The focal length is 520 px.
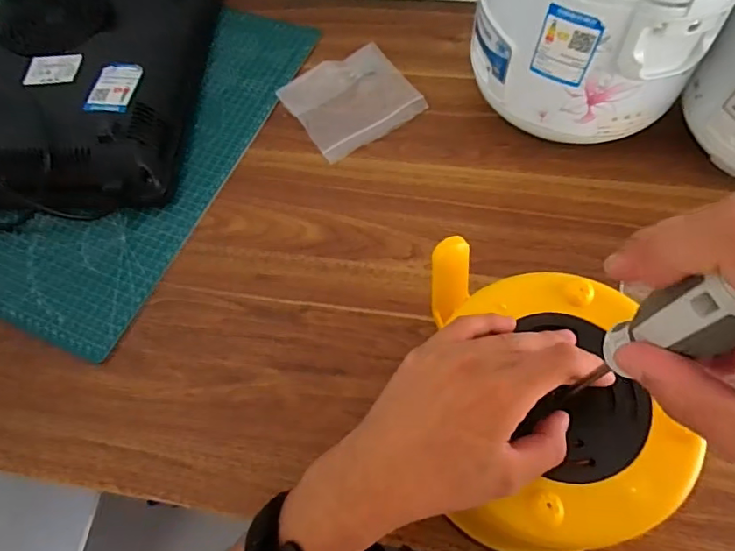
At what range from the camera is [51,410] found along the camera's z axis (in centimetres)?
43.1

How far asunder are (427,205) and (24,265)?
39.4cm

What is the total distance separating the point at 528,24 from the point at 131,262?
1.352ft

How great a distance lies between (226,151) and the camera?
1.819 feet

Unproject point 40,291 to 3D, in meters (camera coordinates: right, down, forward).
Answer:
(-0.307, 0.015, 0.485)

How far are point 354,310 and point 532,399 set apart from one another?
0.225 meters

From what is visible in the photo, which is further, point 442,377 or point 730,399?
point 442,377

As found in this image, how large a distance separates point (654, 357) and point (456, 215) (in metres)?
0.331

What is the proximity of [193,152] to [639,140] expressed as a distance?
456 mm

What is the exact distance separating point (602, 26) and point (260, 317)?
361 mm

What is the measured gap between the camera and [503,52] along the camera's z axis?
45.8 centimetres

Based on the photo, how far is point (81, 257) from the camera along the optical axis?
1.643 feet

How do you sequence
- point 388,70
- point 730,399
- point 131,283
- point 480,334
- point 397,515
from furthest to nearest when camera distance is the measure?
1. point 388,70
2. point 131,283
3. point 480,334
4. point 397,515
5. point 730,399

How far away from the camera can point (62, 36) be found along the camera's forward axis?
0.578m

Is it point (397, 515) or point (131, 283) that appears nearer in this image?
point (397, 515)

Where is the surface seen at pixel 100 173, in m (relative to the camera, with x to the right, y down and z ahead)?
(-0.256, -0.098, 0.491)

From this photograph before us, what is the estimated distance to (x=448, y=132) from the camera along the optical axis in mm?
537

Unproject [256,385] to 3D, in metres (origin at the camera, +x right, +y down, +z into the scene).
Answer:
(-0.093, 0.092, 0.434)

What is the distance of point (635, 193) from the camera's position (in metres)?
0.496

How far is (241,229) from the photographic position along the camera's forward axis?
503 mm

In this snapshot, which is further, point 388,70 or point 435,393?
point 388,70

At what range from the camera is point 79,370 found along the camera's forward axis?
44.8 centimetres

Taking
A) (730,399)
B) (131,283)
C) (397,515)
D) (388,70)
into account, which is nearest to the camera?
(730,399)
